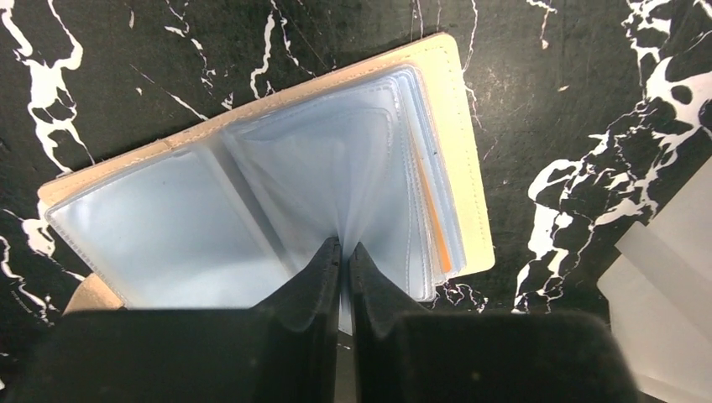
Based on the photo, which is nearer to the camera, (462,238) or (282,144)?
(282,144)

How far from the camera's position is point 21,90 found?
120 millimetres

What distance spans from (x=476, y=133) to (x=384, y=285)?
0.231 feet

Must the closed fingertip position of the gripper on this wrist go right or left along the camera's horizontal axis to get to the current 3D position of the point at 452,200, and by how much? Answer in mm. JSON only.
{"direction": "right", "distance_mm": 43}

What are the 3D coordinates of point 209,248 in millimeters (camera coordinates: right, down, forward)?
(-57, 17, 147)

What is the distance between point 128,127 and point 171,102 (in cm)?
1.9

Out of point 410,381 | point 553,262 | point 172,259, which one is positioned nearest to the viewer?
point 410,381

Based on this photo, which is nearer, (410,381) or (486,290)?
(410,381)

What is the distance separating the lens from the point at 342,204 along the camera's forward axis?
0.446 ft

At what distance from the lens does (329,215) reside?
0.138 meters

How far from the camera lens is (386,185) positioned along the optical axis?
0.435ft

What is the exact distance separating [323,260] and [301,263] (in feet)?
0.131

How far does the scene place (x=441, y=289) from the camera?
0.177 meters

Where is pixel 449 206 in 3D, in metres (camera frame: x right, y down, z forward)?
(0.039, 0.000, 0.143)

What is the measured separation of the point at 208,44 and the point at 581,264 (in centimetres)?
18.2

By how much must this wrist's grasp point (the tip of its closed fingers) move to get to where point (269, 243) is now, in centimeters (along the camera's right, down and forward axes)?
(-3.1, -0.2, 0.1)

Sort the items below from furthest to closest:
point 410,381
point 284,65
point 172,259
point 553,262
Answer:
point 553,262 > point 172,259 > point 284,65 > point 410,381

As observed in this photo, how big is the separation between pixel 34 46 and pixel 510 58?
0.498 feet

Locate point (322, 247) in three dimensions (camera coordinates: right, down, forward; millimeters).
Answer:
(-10, 16, 134)

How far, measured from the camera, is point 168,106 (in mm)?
124

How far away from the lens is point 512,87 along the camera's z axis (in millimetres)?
123

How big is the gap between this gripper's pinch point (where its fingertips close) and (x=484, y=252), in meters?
0.063

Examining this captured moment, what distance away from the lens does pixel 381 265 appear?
0.489 ft

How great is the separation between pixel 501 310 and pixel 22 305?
241 millimetres

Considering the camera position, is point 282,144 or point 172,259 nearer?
point 282,144

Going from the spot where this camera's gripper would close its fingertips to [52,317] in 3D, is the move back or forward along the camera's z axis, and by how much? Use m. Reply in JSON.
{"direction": "forward", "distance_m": 0.034}

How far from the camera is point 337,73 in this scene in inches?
4.63
